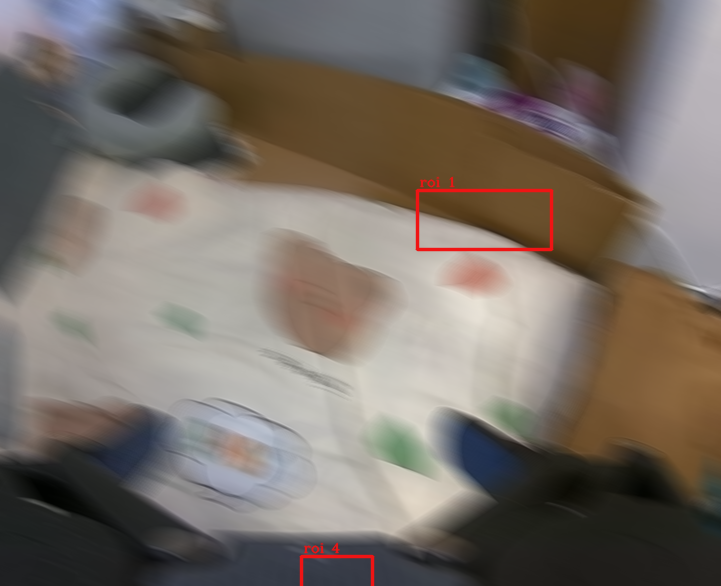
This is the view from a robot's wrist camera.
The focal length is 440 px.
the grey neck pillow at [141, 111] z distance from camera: 730 mm
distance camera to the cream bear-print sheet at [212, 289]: 674 mm
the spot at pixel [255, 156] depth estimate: 860 mm
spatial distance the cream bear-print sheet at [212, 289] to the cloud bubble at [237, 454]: 269 mm
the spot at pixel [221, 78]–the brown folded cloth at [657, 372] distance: 888 mm
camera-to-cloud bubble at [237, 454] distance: 536 mm
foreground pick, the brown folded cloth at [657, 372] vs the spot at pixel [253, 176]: the brown folded cloth at [657, 372]
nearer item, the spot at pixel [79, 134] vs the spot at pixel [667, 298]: the spot at pixel [667, 298]
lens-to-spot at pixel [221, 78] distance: 773 mm
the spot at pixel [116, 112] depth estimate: 702 mm
